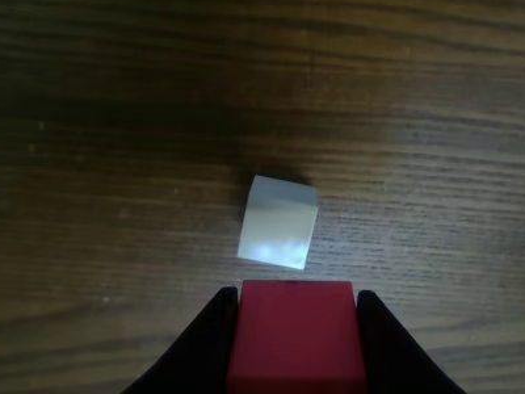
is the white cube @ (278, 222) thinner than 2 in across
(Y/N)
Y.
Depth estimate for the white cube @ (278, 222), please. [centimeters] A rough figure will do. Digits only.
16
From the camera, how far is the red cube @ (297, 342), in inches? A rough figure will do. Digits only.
3
